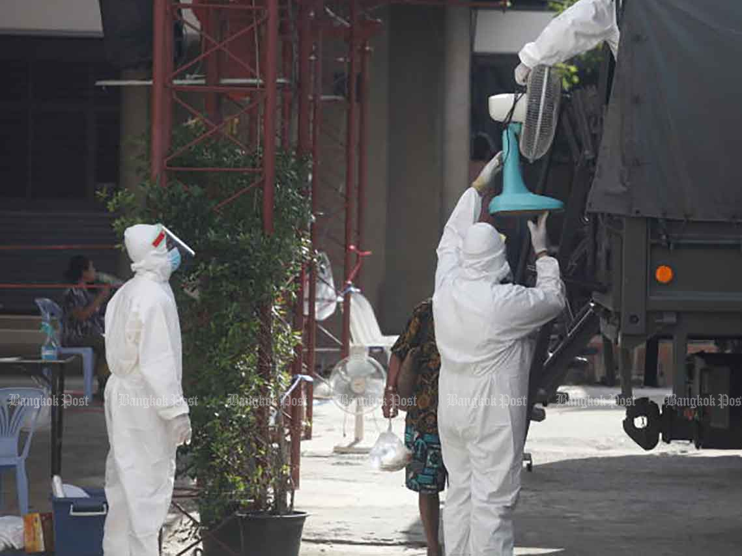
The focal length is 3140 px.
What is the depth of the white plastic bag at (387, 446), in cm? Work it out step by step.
Endpoints: (390, 421), (390, 471)
Physical size ≈ 31.7 cm
Apparent size = 471 − 421 = 50 px
Depth = focal length × physical size ÷ apparent size = 3140 × 31.7 ÷ 50 = 1990.8 cm
